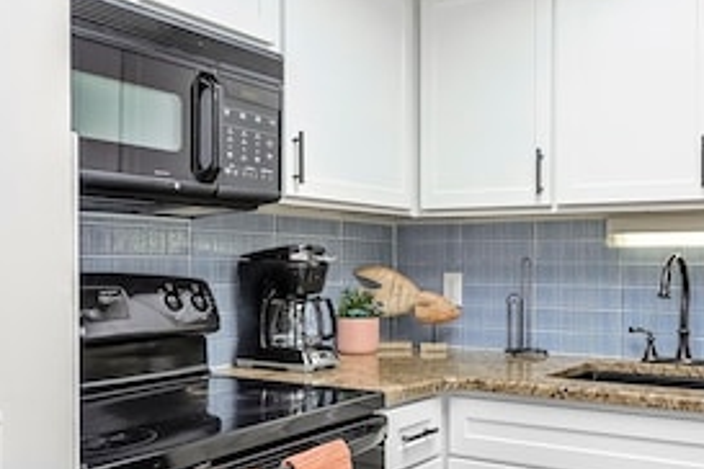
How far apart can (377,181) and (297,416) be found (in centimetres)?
110

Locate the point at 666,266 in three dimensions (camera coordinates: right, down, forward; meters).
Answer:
(1.03, 0.10, 2.37)

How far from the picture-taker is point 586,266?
263cm

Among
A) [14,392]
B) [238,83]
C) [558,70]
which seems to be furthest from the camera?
[558,70]

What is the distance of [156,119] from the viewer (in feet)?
5.84

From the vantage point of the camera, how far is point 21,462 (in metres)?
1.05

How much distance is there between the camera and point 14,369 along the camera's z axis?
1.05 metres

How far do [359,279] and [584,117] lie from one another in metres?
0.95

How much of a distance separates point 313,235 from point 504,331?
78 centimetres

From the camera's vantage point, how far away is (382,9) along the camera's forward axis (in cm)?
262

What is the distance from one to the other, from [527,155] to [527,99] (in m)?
0.18

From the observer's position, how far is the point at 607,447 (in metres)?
1.87

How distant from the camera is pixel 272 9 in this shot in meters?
2.23

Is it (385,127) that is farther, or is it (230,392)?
(385,127)

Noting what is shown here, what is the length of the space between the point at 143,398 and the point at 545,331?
4.70 feet

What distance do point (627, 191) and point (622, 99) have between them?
0.94 feet

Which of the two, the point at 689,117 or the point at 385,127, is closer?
the point at 689,117

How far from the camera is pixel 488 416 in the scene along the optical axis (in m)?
2.09

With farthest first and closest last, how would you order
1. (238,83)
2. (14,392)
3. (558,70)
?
(558,70), (238,83), (14,392)

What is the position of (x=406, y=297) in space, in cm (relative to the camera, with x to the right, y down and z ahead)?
(20, 22, 268)

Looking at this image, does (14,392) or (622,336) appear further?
(622,336)

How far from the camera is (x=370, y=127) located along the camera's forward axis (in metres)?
2.54

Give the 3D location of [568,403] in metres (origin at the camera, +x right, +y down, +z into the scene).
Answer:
(0.58, 0.45, 1.94)
